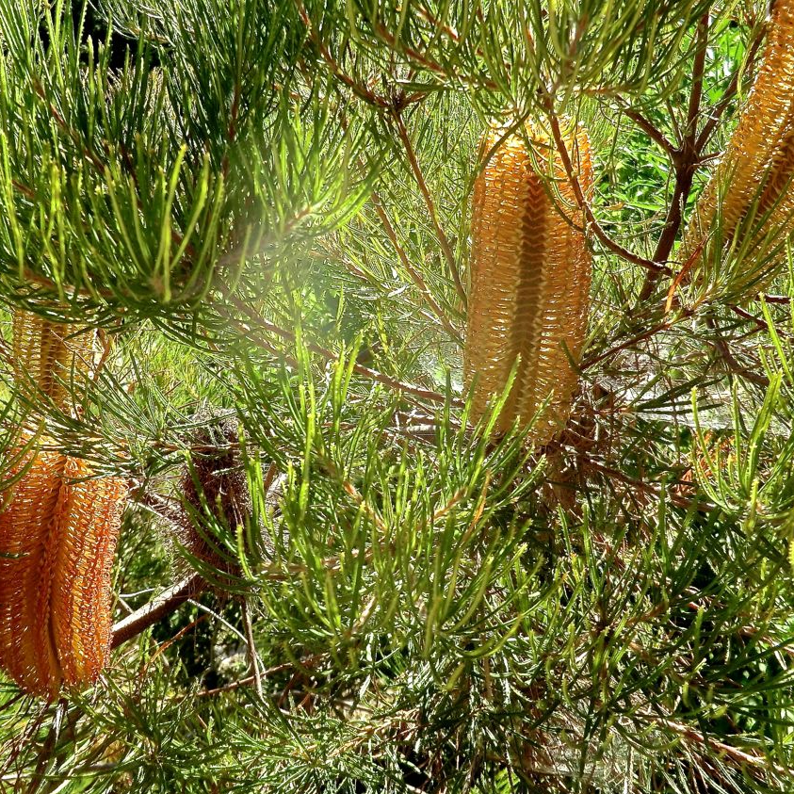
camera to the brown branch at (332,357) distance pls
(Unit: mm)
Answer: 639mm
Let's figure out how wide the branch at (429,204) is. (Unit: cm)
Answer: 0.4cm
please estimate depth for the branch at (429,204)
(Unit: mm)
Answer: 635mm
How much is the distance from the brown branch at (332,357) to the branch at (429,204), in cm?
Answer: 9.4cm
